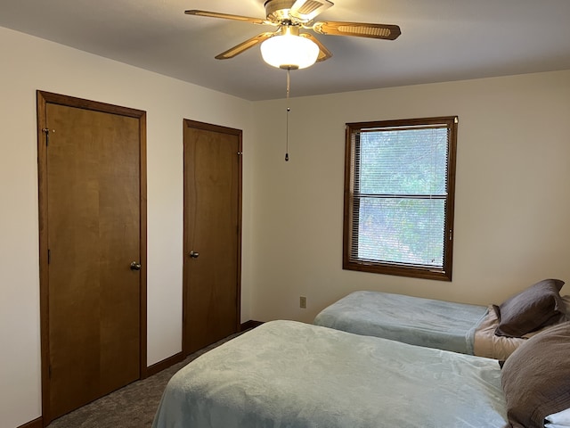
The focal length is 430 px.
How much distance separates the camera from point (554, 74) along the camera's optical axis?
329 cm

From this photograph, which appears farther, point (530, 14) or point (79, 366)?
point (79, 366)

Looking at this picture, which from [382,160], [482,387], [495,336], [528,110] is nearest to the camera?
[482,387]

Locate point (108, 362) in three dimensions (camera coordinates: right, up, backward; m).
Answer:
(-1.33, -1.12, -3.25)

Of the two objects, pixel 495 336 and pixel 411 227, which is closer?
pixel 495 336

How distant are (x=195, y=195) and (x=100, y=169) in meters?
1.00

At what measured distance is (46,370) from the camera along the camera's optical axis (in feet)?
9.16

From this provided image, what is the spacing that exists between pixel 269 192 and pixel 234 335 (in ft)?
5.07

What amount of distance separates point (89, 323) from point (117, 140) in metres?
1.34

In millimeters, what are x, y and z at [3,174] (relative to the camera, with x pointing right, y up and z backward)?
(-1650, 232, -2527)

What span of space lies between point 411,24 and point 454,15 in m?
0.23

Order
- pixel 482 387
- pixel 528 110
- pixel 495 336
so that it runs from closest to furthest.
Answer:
pixel 482 387 → pixel 495 336 → pixel 528 110

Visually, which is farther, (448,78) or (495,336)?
(448,78)

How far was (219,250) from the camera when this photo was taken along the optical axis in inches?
169

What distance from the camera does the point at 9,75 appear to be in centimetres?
254

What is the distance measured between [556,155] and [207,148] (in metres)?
2.91

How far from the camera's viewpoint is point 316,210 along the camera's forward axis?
4.32 meters

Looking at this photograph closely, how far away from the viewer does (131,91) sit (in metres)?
3.31

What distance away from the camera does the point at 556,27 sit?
2.36m

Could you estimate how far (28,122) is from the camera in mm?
2643

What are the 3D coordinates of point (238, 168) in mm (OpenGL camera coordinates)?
(-483, 465, -4461)

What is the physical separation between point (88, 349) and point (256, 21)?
251cm

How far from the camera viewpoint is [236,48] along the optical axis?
2.25 m
